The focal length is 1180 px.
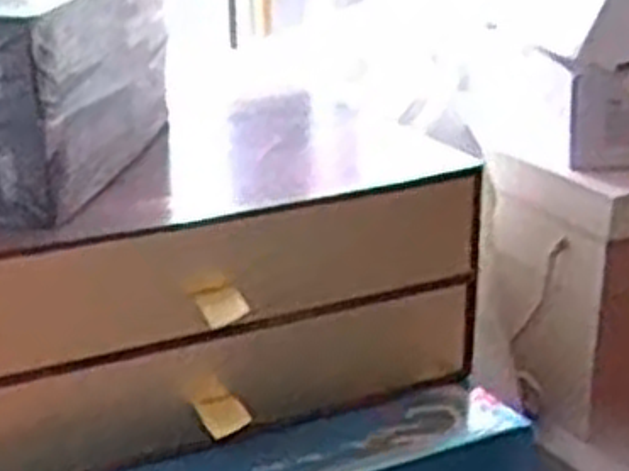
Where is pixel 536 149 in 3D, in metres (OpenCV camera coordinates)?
(0.256, -0.098, 1.367)

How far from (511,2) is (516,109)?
0.402ft

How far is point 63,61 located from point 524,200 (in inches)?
16.71

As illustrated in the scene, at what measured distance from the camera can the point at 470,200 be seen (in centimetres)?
64.3

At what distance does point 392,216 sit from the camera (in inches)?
26.74

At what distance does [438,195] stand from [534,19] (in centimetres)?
71.8

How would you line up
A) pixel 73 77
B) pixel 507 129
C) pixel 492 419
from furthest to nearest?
pixel 507 129 → pixel 492 419 → pixel 73 77

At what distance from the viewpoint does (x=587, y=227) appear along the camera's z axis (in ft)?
2.739

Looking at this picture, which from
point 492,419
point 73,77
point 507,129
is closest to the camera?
point 73,77

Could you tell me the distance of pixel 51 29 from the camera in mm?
537

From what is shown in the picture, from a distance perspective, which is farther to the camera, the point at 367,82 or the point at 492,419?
the point at 367,82

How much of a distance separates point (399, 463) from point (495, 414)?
8.1 centimetres

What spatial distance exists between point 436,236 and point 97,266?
18.7cm

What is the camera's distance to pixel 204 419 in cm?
58.8

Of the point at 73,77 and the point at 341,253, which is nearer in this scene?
the point at 73,77

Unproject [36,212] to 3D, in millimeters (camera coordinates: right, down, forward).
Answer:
(-126, -10, 548)

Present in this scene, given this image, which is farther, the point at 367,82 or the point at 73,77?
the point at 367,82

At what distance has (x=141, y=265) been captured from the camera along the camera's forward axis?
625mm

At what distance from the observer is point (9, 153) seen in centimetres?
54.1

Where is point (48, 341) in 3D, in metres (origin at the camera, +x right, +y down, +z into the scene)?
(-0.140, 0.056, 0.627)

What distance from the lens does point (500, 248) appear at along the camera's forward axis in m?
0.910

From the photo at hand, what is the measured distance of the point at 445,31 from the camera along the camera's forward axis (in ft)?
4.412

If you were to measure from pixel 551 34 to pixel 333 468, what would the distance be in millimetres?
851
